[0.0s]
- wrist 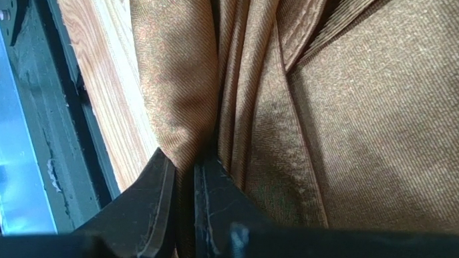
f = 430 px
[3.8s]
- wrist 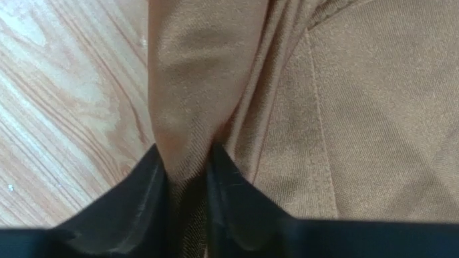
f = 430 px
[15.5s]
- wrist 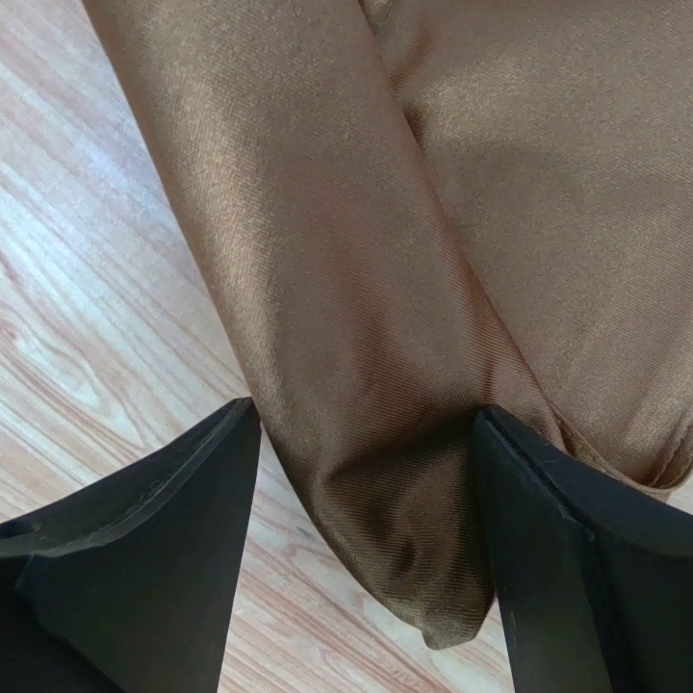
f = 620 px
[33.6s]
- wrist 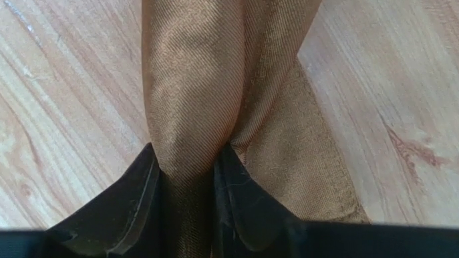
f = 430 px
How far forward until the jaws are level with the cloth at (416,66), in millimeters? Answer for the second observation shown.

27

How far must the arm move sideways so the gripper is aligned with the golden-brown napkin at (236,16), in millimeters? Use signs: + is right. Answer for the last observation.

13

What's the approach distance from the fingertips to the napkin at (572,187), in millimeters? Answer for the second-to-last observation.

36

